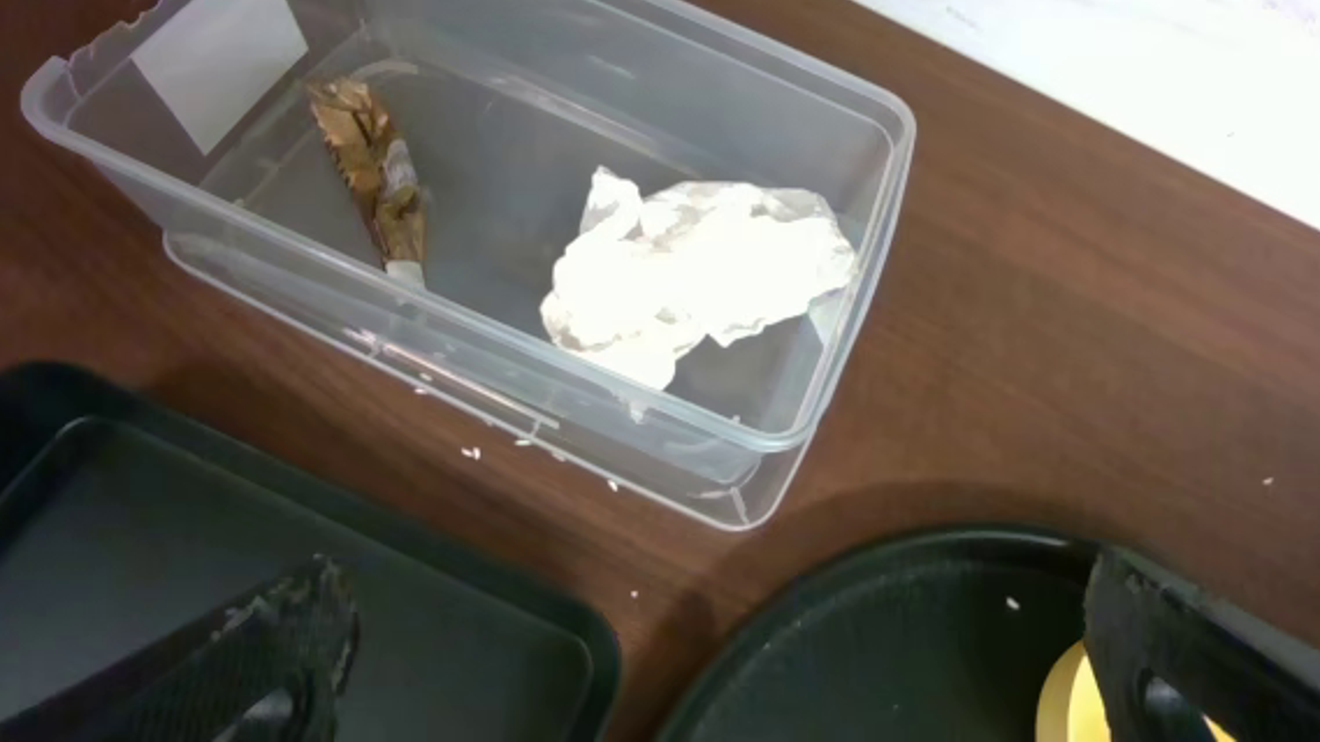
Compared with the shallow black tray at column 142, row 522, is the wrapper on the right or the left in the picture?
Right
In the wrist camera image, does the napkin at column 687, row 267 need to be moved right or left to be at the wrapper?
Left
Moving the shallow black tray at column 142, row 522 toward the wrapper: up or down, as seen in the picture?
Up
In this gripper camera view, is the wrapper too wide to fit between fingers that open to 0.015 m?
Yep
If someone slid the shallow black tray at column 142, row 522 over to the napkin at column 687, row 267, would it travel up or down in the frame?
Up
